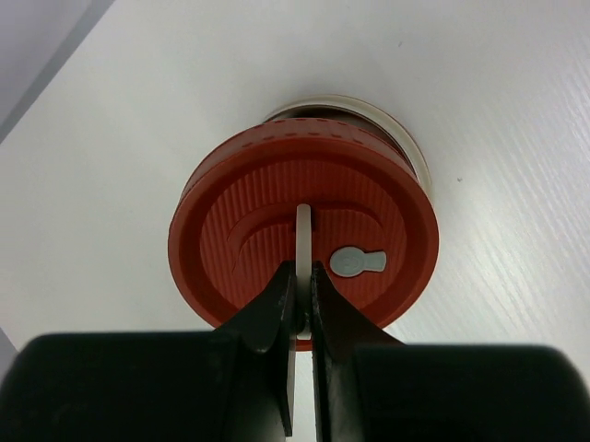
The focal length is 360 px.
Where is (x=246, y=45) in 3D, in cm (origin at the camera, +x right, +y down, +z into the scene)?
(-3.4, -11.3, 22.9)

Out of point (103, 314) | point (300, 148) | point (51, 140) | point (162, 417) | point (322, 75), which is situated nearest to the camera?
point (162, 417)

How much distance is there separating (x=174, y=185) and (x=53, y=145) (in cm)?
12.8

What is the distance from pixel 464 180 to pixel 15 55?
0.336 metres

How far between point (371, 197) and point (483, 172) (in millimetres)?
100

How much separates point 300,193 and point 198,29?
0.166 m

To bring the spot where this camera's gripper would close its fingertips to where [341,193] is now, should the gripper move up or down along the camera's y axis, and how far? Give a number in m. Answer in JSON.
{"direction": "up", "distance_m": 0.030}

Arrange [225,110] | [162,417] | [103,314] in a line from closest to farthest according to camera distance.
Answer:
1. [162,417]
2. [225,110]
3. [103,314]

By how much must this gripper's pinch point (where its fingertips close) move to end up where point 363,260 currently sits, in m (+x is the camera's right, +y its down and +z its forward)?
(0.026, -0.003, 0.005)

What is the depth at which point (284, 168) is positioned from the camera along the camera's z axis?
0.134m

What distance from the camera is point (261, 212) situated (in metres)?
0.142

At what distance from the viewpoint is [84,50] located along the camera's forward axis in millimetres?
271

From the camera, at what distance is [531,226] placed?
0.670 ft

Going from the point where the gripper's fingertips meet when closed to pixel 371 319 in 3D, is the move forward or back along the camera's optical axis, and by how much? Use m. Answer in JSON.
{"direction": "forward", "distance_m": 0.021}

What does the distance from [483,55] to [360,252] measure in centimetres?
12.9

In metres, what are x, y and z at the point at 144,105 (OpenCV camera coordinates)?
(-0.116, -0.087, 0.267)

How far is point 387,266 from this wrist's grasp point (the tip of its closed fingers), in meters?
0.040

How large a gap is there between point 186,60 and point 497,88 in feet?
0.642

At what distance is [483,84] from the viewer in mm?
193

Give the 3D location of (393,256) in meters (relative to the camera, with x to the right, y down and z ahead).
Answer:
(0.041, 0.015, 0.158)

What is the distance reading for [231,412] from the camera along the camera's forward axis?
3.4 centimetres

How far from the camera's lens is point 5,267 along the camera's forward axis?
0.381 m

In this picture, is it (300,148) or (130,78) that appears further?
(130,78)

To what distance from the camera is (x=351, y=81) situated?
0.703ft

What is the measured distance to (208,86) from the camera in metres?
0.245

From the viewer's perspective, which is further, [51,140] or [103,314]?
[103,314]
